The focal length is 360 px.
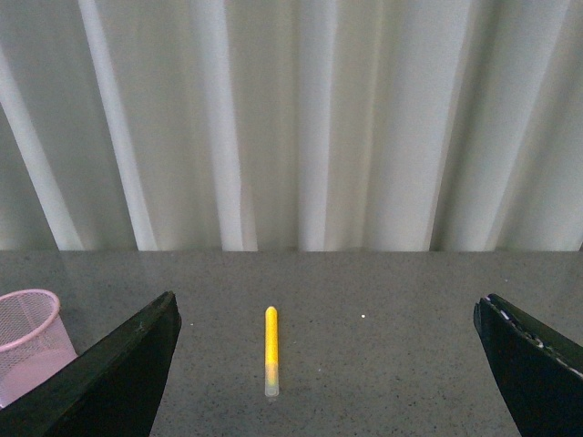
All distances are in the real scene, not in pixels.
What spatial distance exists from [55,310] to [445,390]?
16.79 inches

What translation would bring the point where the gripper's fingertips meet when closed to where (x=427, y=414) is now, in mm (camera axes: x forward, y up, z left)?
(272, -176, -133)

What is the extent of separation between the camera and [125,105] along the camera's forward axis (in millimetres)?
520

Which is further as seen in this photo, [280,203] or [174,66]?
[280,203]

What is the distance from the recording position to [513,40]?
49.4 cm

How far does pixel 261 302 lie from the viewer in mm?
530

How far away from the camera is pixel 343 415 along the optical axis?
37.3 cm

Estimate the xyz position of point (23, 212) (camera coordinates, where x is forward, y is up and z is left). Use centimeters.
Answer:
(66.9, 1.9, 50.0)

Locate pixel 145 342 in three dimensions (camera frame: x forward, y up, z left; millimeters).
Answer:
(81, -27, 33)

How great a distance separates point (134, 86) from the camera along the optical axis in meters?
0.52

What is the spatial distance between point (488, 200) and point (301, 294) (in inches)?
13.77

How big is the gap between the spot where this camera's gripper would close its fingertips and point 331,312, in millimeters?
423

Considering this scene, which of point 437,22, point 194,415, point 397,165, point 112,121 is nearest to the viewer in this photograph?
point 194,415

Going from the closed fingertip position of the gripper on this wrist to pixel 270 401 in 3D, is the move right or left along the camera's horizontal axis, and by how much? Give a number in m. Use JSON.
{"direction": "left", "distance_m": 0.031}

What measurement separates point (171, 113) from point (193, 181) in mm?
129

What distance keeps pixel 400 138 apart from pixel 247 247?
1.057 ft

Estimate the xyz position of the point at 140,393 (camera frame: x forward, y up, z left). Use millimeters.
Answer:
(81, -38, 34)

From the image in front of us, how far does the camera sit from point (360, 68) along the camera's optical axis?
0.53 metres

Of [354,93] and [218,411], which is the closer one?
[218,411]

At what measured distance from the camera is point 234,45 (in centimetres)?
48.7

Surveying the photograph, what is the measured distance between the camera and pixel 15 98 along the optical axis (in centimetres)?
51.0

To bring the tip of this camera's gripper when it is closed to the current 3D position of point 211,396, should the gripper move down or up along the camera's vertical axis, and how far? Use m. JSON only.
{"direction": "down", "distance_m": 0.167}

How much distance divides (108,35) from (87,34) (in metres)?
0.03

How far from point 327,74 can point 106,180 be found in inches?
17.31

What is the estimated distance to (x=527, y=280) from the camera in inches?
22.51

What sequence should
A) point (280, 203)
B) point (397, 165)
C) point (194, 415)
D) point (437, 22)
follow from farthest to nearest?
point (280, 203)
point (397, 165)
point (437, 22)
point (194, 415)

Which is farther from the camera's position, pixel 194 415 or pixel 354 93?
pixel 354 93
